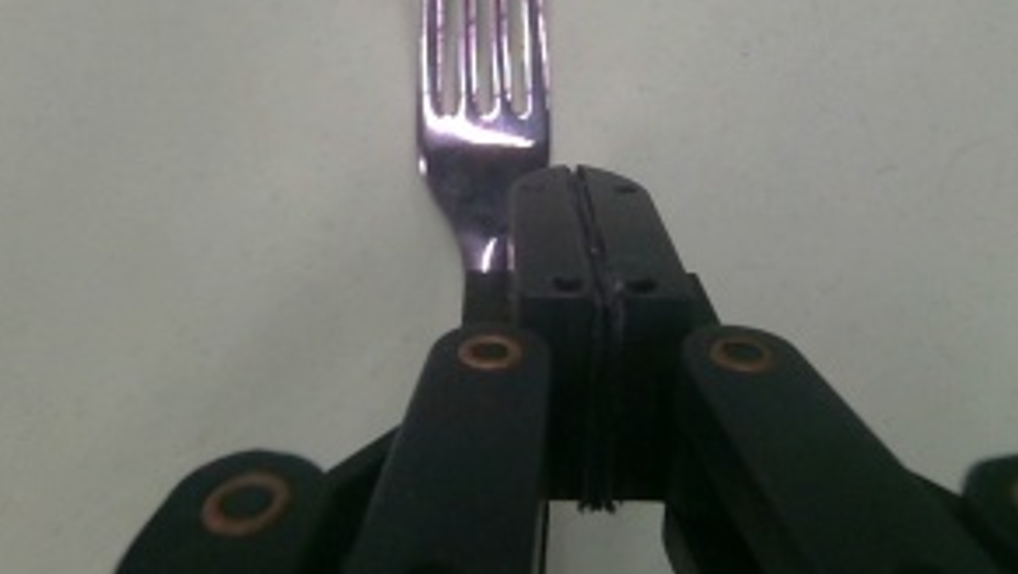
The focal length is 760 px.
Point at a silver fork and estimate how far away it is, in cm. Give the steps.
Pixel: (484, 127)
Edge pixels: (421, 71), (543, 71)
Size in the image = 543 - 421 = 122 px
Actual size ≈ 2.3 cm
Distance from the camera = focal length × actual size / size in the image = 760 × 2.3 / 122 = 14.3 cm
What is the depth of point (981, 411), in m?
0.133
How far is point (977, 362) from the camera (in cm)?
13.5
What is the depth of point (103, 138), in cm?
13.8
